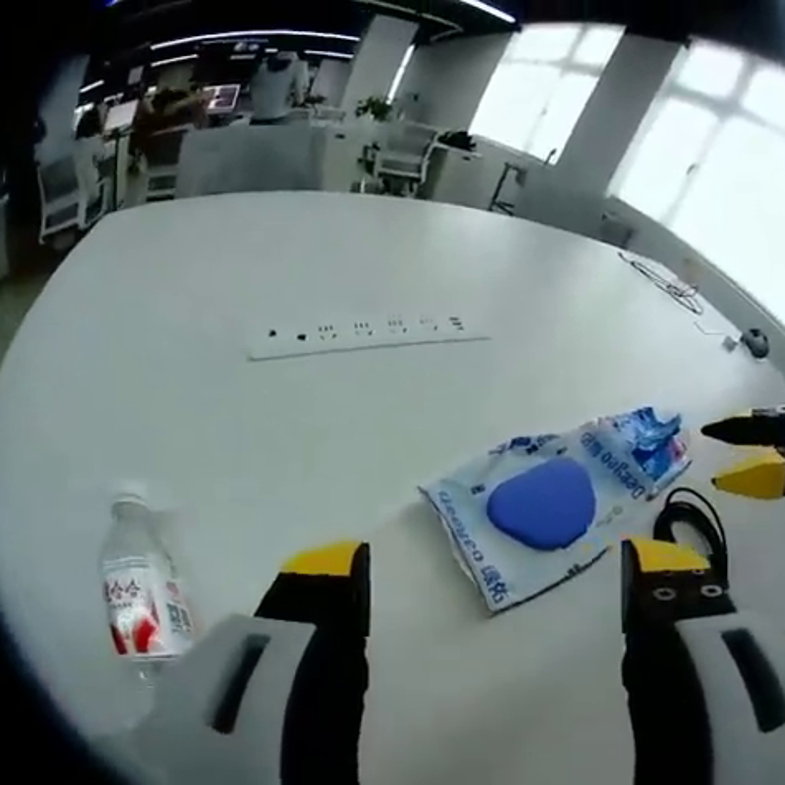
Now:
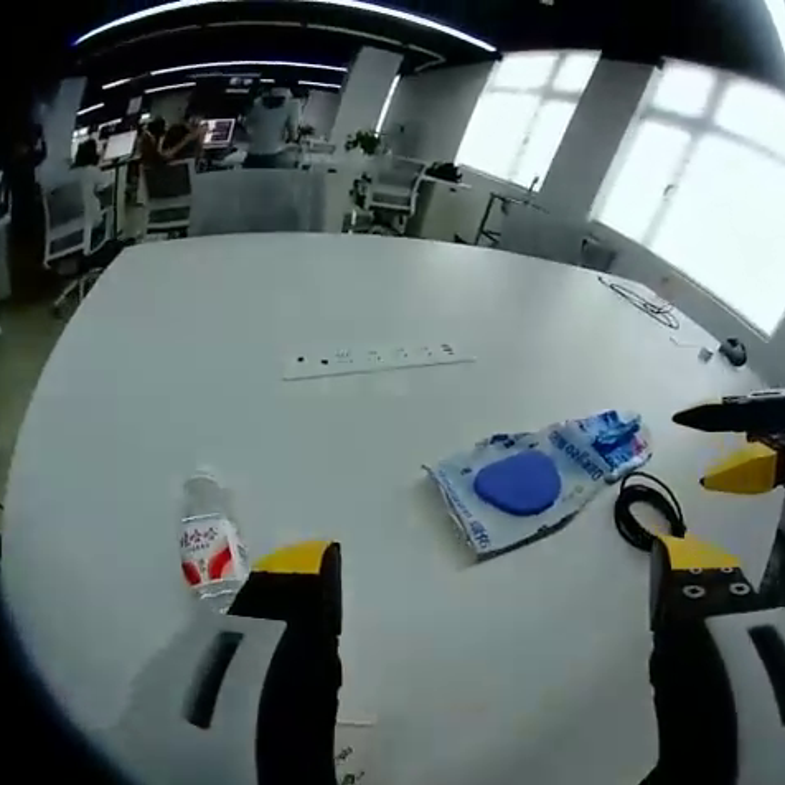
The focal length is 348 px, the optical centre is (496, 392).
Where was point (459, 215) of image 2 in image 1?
[471, 184]
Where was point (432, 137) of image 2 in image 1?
[447, 106]
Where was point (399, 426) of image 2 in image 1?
[391, 424]
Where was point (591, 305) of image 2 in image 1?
[613, 284]
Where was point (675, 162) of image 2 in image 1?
[699, 142]
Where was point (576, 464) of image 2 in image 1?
[614, 477]
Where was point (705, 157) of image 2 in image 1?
[730, 139]
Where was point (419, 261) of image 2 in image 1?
[426, 226]
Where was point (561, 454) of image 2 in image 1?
[596, 463]
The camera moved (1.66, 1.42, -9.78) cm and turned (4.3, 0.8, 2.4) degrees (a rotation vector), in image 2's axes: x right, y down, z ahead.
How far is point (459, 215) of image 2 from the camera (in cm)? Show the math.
Same point in image 1: (471, 184)
Lens distortion: too large to triangulate
Depth ≈ 315.9 cm
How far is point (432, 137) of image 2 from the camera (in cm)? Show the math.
Same point in image 1: (447, 106)
Lens distortion: too large to triangulate
Depth ≈ 406.5 cm
